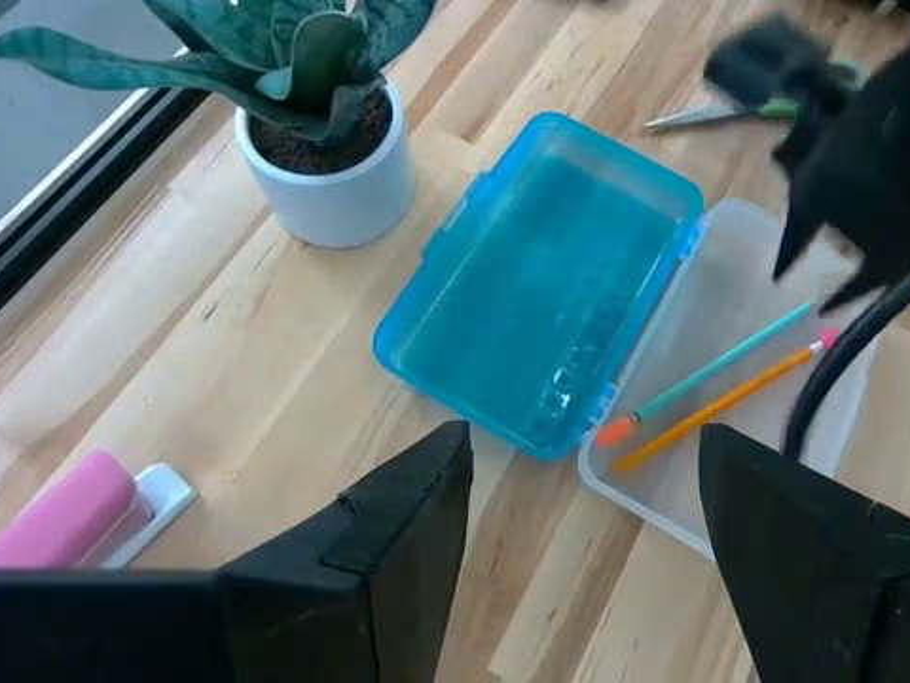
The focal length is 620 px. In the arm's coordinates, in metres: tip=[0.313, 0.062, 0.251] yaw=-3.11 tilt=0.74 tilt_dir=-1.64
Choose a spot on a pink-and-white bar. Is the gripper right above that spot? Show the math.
Pink-and-white bar: pixel (82, 513)
Where the gripper would land: (519, 553)
Error right in the image ≈ -0.198 m
Error up in the image ≈ 0.009 m
Image right, in the arm's axes = (cos(yaw), sin(yaw)) = (cos(-3.11), sin(-3.11)) = (-1.000, -0.032)
Image up, in the arm's axes = (-sin(yaw), cos(yaw)) = (0.032, -1.000)
Move = error right × image right + error up × image up = -0.198 × (-1.000, -0.032) + 0.009 × (0.032, -1.000) = (0.198, -0.003) m
Target = tip + move = (0.313, 0.062) + (0.198, -0.003) = (0.511, 0.059) m
Length of the move = √(0.198² + (-0.003)²) = 0.198 m
Lined up (within 0.02 m)? 0.198 ≥ 0.02, so no
